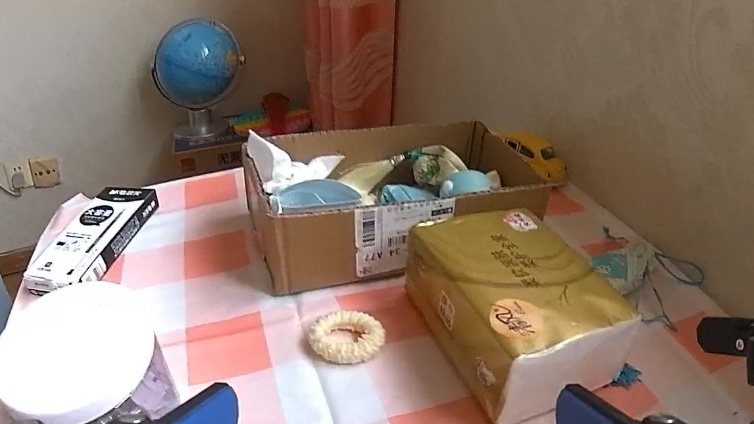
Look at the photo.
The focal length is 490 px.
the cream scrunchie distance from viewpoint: 320 millimetres
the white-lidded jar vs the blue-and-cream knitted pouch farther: The blue-and-cream knitted pouch
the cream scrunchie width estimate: 51 millimetres
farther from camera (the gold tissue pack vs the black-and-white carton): The black-and-white carton
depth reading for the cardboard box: 338 millimetres
